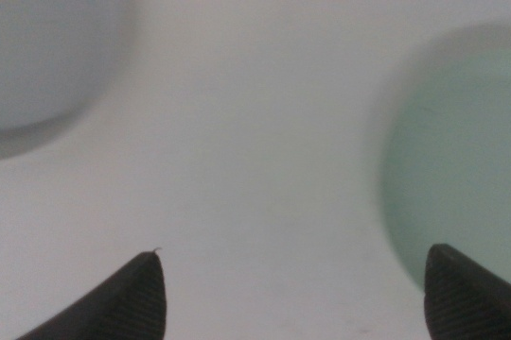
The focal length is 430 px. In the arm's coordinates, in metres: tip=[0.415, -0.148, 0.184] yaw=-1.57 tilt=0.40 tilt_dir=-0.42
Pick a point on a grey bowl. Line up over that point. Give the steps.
Grey bowl: at (35, 65)
Where the gripper would land: (247, 217)
Gap right in the image ≈ -0.129 m
Gap up in the image ≈ 0.101 m
Image right, in the arm's axes = (cos(yaw), sin(yaw)) = (cos(-1.57), sin(-1.57)) = (0.001, -1.000)
Image up, in the arm's axes = (-sin(yaw), cos(yaw)) = (1.000, 0.001)
Move = gap right × image right + gap up × image up = -0.129 × (0.001, -1.000) + 0.101 × (1.000, 0.001) = (0.101, 0.129) m
Target = tip + move = (0.415, -0.148) + (0.101, 0.129) = (0.516, -0.019) m
Distance to move = √(0.101² + 0.129²) = 0.164 m
Already lined up (within 0.02 m)? 0.164 ≥ 0.02, so no
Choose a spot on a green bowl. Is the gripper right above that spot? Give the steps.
Green bowl: at (490, 170)
Where the gripper would land: (247, 217)
Gap right in the image ≈ 0.172 m
Gap up in the image ≈ 0.025 m
Image right, in the arm's axes = (cos(yaw), sin(yaw)) = (cos(-1.57), sin(-1.57)) = (0.001, -1.000)
Image up, in the arm's axes = (-sin(yaw), cos(yaw)) = (1.000, 0.001)
Move = gap right × image right + gap up × image up = 0.172 × (0.001, -1.000) + 0.025 × (1.000, 0.001) = (0.025, -0.172) m
Target = tip + move = (0.415, -0.148) + (0.025, -0.172) = (0.440, -0.320) m
Distance to move = √(0.025² + (-0.172)²) = 0.174 m
Lined up (within 0.02 m)? 0.174 ≥ 0.02, so no
